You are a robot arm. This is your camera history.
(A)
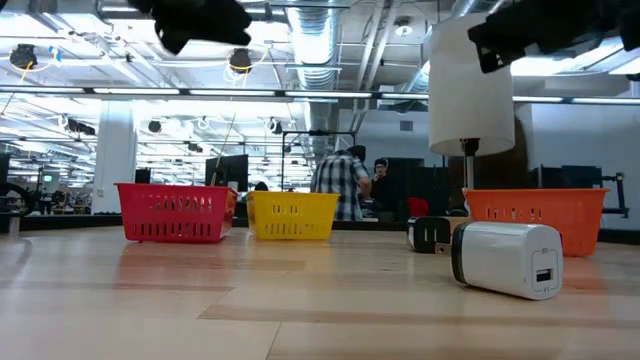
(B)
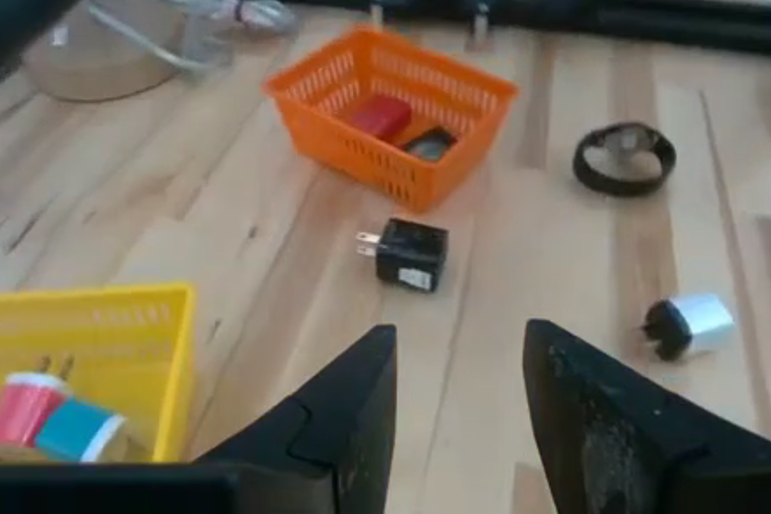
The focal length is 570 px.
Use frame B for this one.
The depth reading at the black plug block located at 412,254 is 33.4cm.
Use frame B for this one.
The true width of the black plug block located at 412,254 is 3.8cm.
